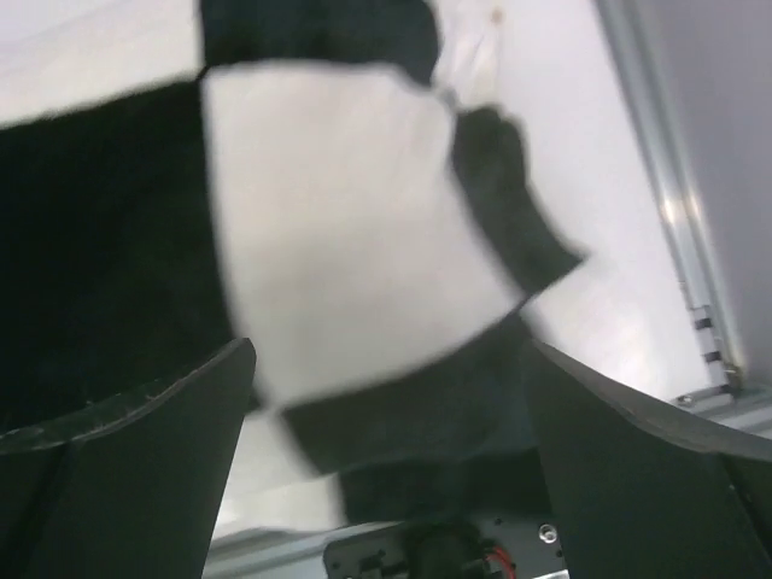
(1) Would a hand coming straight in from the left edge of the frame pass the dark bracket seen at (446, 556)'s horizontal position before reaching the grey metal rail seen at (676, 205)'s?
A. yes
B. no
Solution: A. yes
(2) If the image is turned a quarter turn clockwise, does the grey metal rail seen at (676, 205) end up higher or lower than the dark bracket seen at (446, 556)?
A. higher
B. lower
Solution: B. lower
